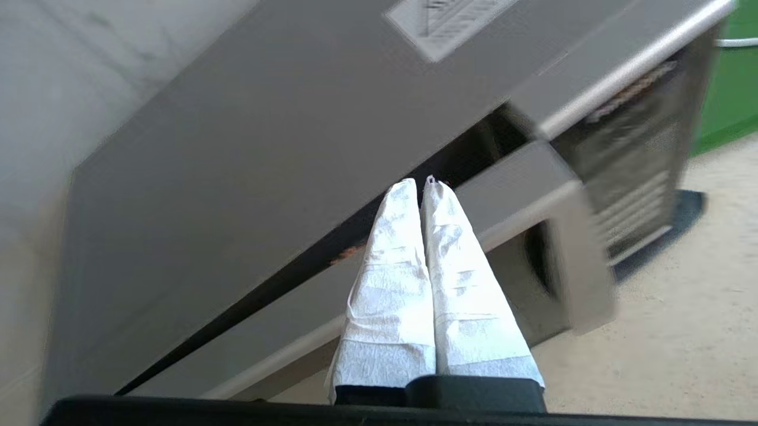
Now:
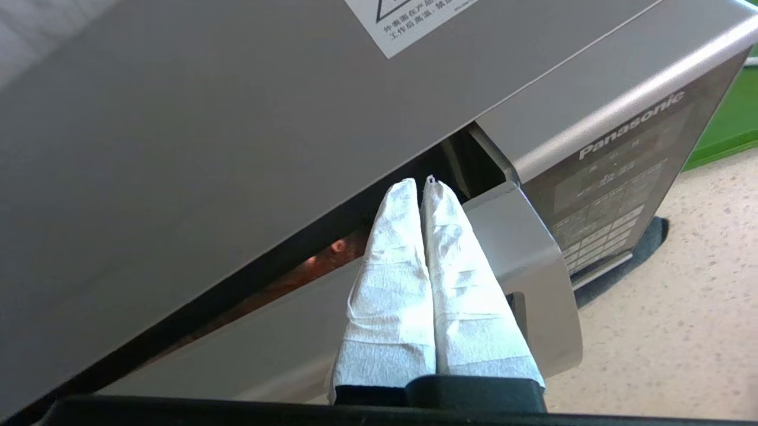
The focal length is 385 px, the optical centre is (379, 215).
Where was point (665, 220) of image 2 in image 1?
[702, 194]
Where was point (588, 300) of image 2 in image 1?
[630, 272]
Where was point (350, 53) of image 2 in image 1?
[406, 63]
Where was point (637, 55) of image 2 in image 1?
[628, 37]
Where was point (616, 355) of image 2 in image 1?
[664, 324]
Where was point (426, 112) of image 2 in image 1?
[470, 97]
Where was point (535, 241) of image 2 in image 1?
[559, 175]
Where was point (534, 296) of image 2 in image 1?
[564, 221]
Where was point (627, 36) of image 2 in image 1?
[619, 24]
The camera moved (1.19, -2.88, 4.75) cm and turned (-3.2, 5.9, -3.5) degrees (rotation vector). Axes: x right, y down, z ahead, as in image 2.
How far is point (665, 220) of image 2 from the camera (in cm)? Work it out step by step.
In image 1: (702, 194)
Lens distortion: small
Corrected for the turn = (702, 194) rotated by (3.2, -5.9, 3.5) degrees = (642, 192)
Disparity in y = 192 − 220 = -28 px
Pixels from centre = 192 − 215 = -23 px
Depth = (focal length × move down − pixels from centre × move ahead) ÷ disparity = (385 × (-2.88) − (-23) × 4.75) ÷ (-28) = (-1108.8 − (-109.25)) ÷ (-28) = -999.55 ÷ (-28) = 35.7 cm
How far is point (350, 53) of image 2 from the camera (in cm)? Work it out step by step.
In image 1: (406, 63)
Lens distortion: small
Corrected for the turn = (406, 63) rotated by (3.2, -5.9, 3.5) degrees = (377, 39)
Disparity in x = 377 − 350 = 27 px
Pixels from centre = 377 − 379 = -2 px
Depth = (focal length × move right − pixels from centre × move ahead) ÷ disparity = (385 × 1.19 − (-2) × 4.75) ÷ 27 = (458.15 − (-9.5)) ÷ 27 = 467.65 ÷ 27 = 17.3 cm
